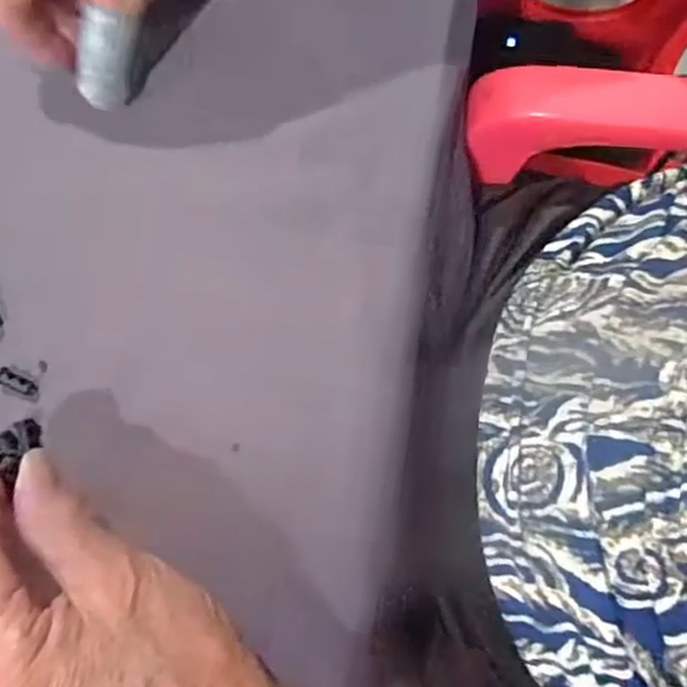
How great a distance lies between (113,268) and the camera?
12.08 inches

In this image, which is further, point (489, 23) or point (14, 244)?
point (489, 23)

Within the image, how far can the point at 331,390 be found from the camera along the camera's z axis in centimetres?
30.8

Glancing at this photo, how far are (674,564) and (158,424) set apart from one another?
0.208 m

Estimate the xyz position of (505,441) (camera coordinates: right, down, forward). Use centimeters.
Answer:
(7.2, 4.3, 30.8)

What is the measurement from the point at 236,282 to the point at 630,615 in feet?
0.690

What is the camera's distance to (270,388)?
306 mm

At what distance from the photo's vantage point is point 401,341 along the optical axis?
314 mm

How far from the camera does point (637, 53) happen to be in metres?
0.869

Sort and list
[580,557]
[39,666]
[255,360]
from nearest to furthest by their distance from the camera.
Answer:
[39,666] → [580,557] → [255,360]

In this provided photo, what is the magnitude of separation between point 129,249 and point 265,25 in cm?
16.9

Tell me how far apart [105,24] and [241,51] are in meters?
0.130

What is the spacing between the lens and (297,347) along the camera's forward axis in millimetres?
312

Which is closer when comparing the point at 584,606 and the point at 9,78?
the point at 584,606

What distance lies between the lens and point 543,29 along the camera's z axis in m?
0.872

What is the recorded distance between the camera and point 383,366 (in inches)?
12.25

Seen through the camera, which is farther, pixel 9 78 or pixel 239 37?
pixel 239 37

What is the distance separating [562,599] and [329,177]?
20.9cm

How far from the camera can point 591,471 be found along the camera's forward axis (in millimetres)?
281

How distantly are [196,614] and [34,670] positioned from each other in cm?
5.3

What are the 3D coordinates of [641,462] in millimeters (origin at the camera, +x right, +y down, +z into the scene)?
(113, 45, 266)

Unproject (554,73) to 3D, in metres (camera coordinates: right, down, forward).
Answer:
(0.113, -0.145, 0.366)

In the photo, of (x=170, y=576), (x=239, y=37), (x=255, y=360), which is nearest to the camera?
(x=170, y=576)
